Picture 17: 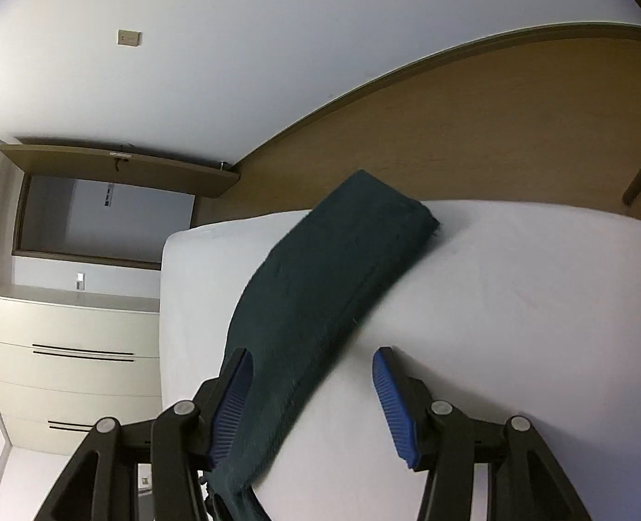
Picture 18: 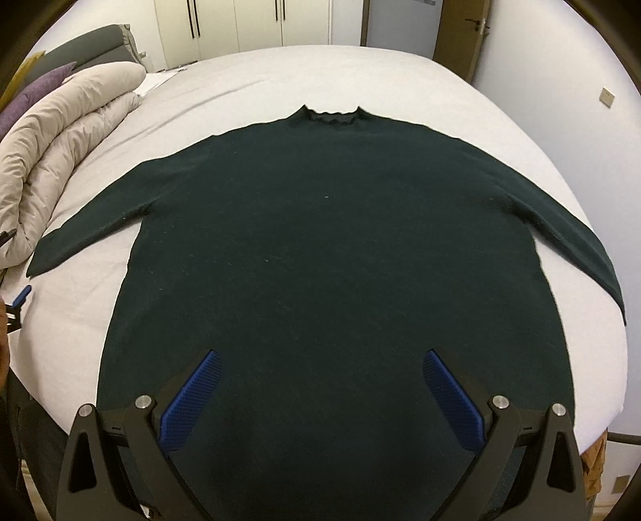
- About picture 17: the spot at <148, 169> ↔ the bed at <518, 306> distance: 2.55 m
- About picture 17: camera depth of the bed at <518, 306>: 0.08 m
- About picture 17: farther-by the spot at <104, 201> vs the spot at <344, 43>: 2.02 m
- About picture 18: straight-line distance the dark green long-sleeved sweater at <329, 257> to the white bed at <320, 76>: 0.59 m
